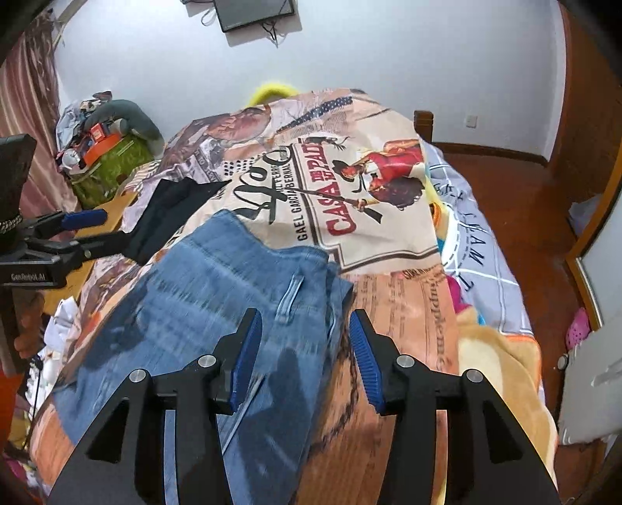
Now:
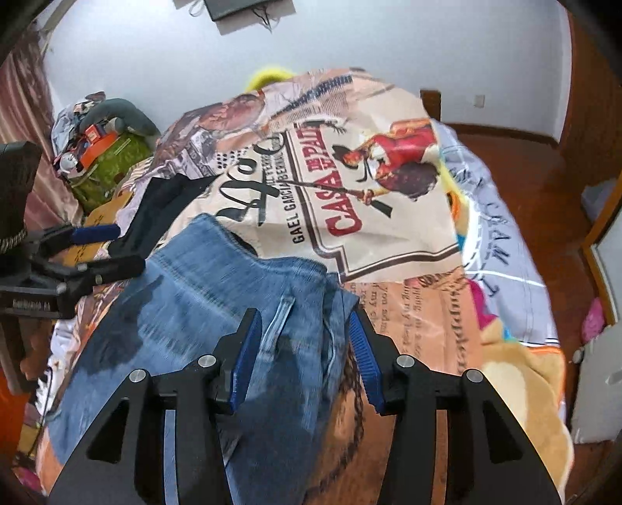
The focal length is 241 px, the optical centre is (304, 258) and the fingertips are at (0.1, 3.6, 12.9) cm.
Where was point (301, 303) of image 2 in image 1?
[309, 279]
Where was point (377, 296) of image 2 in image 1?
[368, 285]
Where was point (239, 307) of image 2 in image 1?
[259, 283]
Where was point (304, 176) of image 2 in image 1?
[308, 185]
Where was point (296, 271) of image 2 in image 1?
[305, 256]
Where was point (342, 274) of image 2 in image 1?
[338, 267]
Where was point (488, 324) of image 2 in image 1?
[463, 310]
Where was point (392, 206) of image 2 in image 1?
[382, 213]
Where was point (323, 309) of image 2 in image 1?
[326, 289]
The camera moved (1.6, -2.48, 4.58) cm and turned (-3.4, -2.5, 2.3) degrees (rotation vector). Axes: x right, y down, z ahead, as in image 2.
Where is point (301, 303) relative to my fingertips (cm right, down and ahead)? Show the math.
In image 1: (309, 279)
Lens distortion: small
Corrected for the turn = (309, 279) rotated by (3.4, 2.5, -2.3) degrees = (320, 264)
Disparity in y = 264 − 303 = -39 px
Pixels from centre = 264 − 258 = 6 px
Depth = (focal length × move down − pixels from centre × move ahead) ÷ disparity = (241 × (-2.48) − 6 × 4.58) ÷ (-39) = (-597.68 − 27.48) ÷ (-39) = -625.16 ÷ (-39) = 16.0 cm
Right of the camera = (x − centre x) × depth ÷ focal length = (301 − 304) × 16.0 ÷ 241 = -0.2 cm
Down from the camera = (y − centre y) × depth ÷ focal length = (303 − 258) × 16.0 ÷ 241 = 3.0 cm
Offset = (right, down, depth) − fingertips = (-0.2, 3.0, 16.0) − (0.1, 3.6, 12.9) = (-0.3, -0.6, 3.1) cm
If I closed now, would that point be between the fingertips? no
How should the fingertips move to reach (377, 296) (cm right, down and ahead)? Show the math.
In image 1: (368, 285)
Lens distortion: small
Corrected for the turn = (368, 285) rotated by (3.4, 2.5, -2.3) degrees = (380, 268)
Disparity in y = 268 − 296 = -28 px
Pixels from centre = 268 − 258 = 10 px
Depth = (focal length × move down − pixels from centre × move ahead) ÷ disparity = (241 × (-2.48) − 10 × 4.58) ÷ (-28) = (-597.68 − 45.8) ÷ (-28) = -643.48 ÷ (-28) = 23.0 cm
Right of the camera ≈ 7.3 cm
Down from the camera ≈ 3.9 cm
Offset = (right, down, depth) − fingertips = (7.3, 3.9, 23.0) − (0.1, 3.6, 12.9) = (7.2, 0.3, 10.1) cm
If I closed now, would that point be between the fingertips? no
